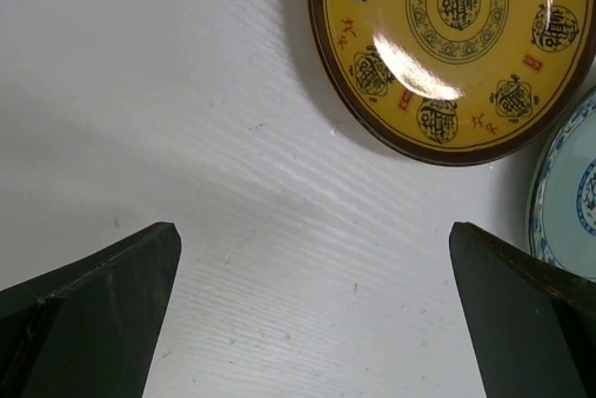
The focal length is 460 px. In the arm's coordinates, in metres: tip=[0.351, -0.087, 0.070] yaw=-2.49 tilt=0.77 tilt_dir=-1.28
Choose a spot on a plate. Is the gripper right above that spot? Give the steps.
Plate: at (459, 4)
Where the gripper would land: (273, 196)
Gap right in the picture ≈ 0.088 m
Gap up in the picture ≈ 0.085 m
Picture right, in the arm's axes = (cos(yaw), sin(yaw)) = (cos(-2.49), sin(-2.49)) = (-0.795, -0.606)
Picture up, in the arm's axes = (-sin(yaw), cos(yaw)) = (0.606, -0.795)
Move = gap right * picture right + gap up * picture up = 0.088 * (-0.795, -0.606) + 0.085 * (0.606, -0.795) = (-0.018, -0.121) m
New position = tip + move = (0.351, -0.087) + (-0.018, -0.121) = (0.333, -0.208) m
Length of the move = sqrt((-0.018)^2 + (-0.121)^2) = 0.122 m
Lined up (within 0.02 m)? 0.122 >= 0.02, so no
